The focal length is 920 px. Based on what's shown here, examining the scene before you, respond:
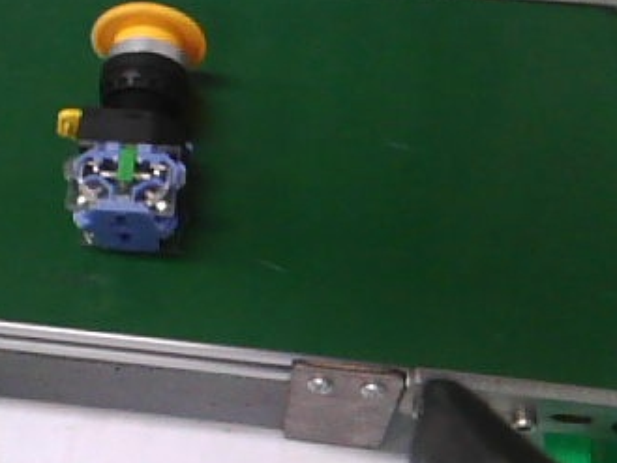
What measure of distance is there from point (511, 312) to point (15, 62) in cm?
18.8

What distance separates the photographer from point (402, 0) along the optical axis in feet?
1.146

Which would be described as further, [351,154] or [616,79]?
[616,79]

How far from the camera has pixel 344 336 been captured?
28.1cm

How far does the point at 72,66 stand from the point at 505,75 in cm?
15.3

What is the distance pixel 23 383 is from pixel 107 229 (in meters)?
0.077

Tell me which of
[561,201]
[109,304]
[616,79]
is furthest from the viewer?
[616,79]

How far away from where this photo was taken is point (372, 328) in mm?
283

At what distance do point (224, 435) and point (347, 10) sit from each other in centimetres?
16.2

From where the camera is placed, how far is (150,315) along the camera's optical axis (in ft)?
0.914

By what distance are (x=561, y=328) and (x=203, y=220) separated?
113mm

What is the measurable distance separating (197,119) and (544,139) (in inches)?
4.61

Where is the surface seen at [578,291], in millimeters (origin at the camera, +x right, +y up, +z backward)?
(81, -18, -295)

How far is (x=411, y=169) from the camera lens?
313mm

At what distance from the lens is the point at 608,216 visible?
1.016ft

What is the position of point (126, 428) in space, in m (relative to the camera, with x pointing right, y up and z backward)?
(-0.066, -0.071, -0.331)

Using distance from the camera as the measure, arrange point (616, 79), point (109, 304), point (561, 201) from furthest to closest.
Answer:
point (616, 79) > point (561, 201) > point (109, 304)

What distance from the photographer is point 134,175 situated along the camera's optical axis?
264 mm

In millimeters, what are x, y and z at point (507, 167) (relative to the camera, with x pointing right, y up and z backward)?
(65, 21, -317)

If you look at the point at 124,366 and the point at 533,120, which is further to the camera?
the point at 533,120

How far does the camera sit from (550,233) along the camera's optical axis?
305mm

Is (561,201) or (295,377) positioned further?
(561,201)

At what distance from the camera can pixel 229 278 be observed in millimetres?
287
